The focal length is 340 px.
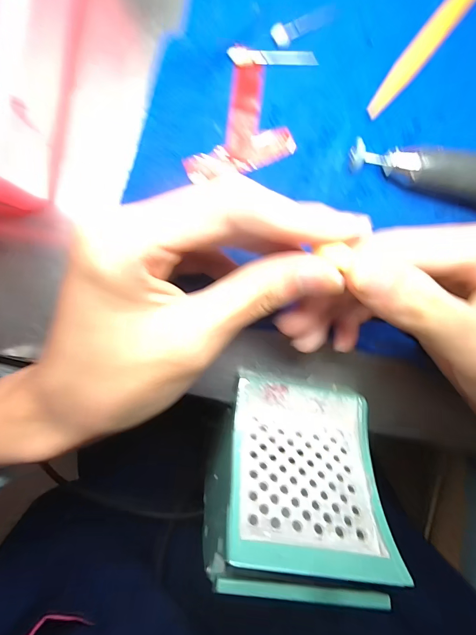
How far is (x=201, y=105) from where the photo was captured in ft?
0.592

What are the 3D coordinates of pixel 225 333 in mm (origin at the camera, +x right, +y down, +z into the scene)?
(-5, 6, 126)

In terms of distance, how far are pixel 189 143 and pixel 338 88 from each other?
8.8 cm

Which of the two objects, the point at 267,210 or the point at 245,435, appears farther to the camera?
the point at 245,435

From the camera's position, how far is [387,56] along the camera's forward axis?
0.616 feet

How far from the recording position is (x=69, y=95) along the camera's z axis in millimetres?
177

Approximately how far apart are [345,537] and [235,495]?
5.2 centimetres

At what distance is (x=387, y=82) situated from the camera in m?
0.187

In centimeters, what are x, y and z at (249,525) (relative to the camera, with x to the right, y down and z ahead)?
(0.5, 8.9, 14.5)

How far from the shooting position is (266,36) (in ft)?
0.598

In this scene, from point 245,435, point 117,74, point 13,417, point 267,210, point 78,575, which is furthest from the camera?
point 78,575

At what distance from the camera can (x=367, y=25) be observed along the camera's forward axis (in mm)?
189

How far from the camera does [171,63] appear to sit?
0.571 feet

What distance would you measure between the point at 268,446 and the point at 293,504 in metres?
0.029

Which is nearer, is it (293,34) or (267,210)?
(267,210)

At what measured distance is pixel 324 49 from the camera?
0.188 metres

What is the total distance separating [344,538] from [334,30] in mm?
259

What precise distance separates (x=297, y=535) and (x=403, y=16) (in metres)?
0.272

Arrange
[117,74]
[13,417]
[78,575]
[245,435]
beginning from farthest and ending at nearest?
[78,575] > [117,74] > [245,435] > [13,417]

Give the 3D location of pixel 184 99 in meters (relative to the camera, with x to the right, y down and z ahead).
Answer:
(-0.028, -0.115, 0.179)

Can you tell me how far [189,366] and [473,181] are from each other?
0.180 m

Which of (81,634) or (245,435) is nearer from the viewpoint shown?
(245,435)

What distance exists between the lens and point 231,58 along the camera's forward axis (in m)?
0.180
